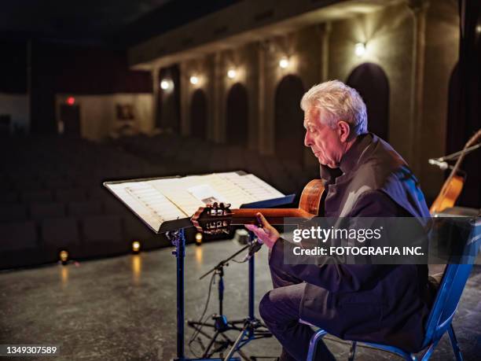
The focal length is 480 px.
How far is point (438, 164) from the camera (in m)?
4.586
